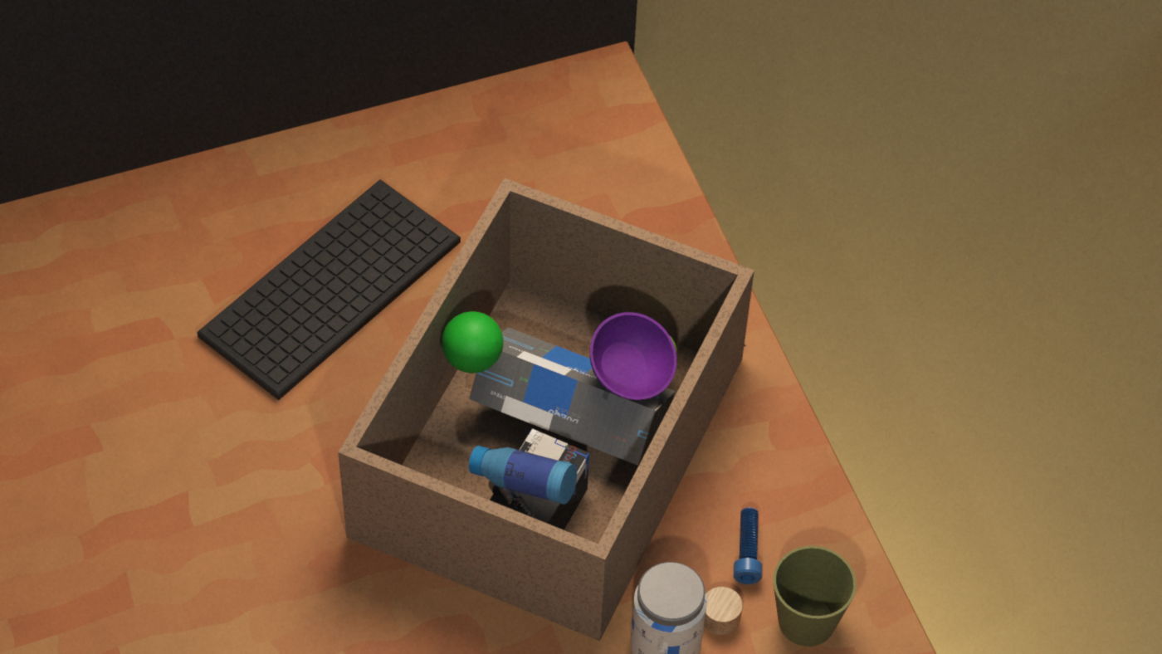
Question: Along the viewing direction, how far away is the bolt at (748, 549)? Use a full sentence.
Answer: The estimated depth of the bolt at (748, 549) from the camera is 2.68 metres.

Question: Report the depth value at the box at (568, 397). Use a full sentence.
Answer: The estimated depth of the box at (568, 397) from the camera is 2.72 metres.

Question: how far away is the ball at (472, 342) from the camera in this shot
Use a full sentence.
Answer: Relative to the camera, the ball at (472, 342) sits at a depth of 2.67 metres.

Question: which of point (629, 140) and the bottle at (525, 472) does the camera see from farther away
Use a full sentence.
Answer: Out of point (629, 140) and the bottle at (525, 472), the one further from the camera is point (629, 140).

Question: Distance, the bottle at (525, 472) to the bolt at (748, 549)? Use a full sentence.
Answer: The bottle at (525, 472) and the bolt at (748, 549) are 0.27 metres apart.

